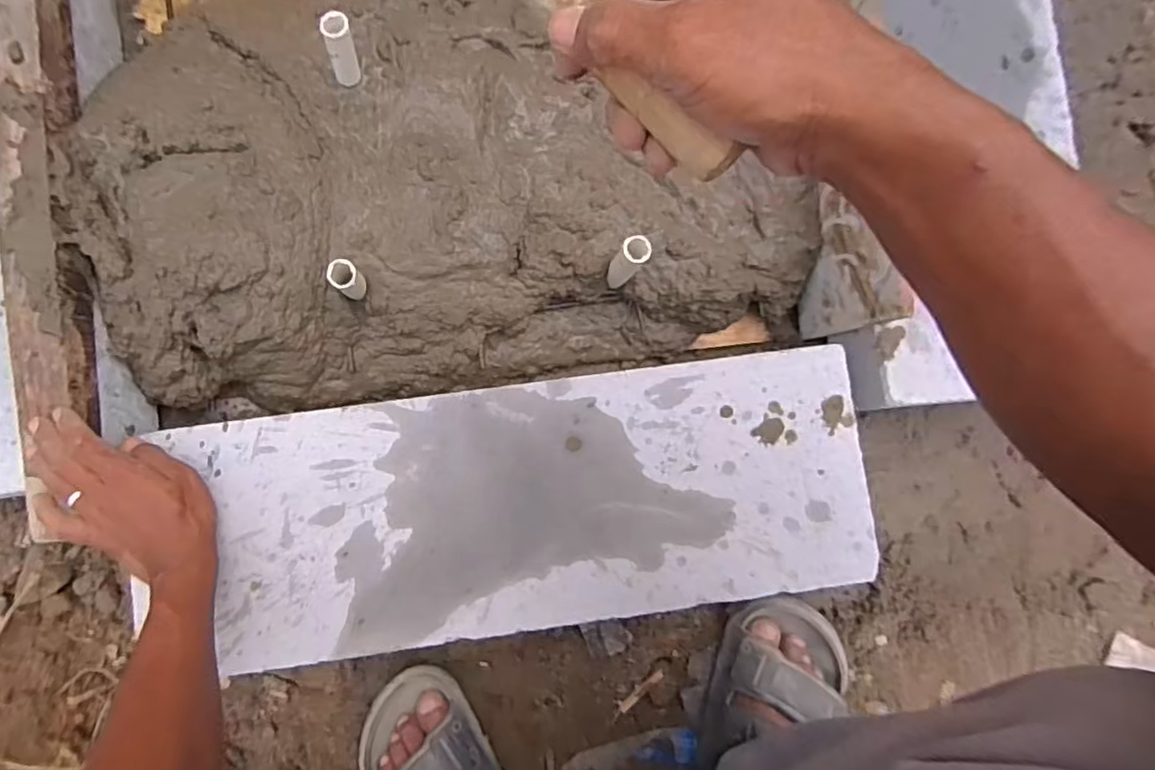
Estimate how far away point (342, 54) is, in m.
0.51
